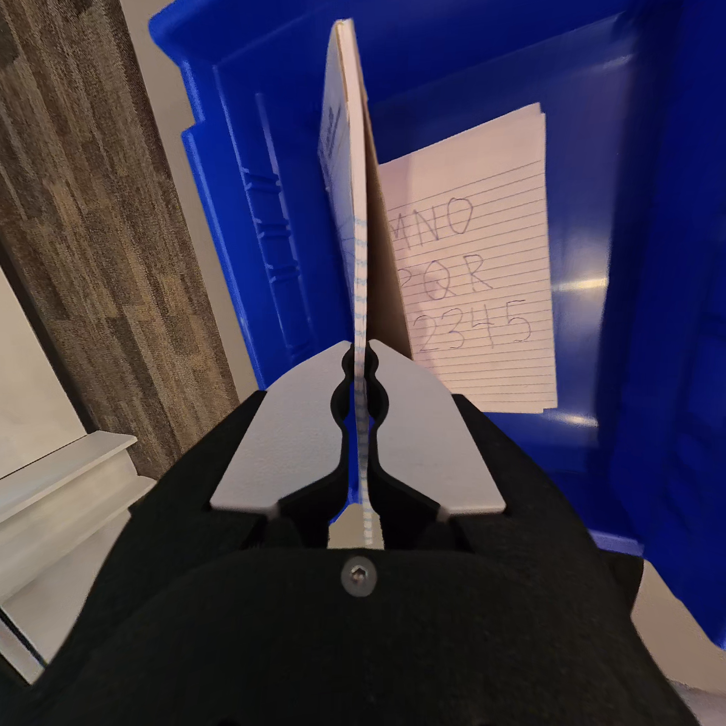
- Depth of the point at 720,10 from the viewer? A rough figure will do.
- About 0.11 meters
- How much is the distance from the point at 127,335 to the point at 673,535? A rough figure will do.
- About 1.98 meters
- How far from the camera would you say the point at 127,335 is? A rough figure will do.
- About 1.57 meters
- Does the camera see the point at 29,648 at a greater distance than the point at 482,360? Answer yes or no.
- Yes
- Tell me if the point at 673,535 is nearer to the camera than 0.07 meters. Answer yes or no.
- No
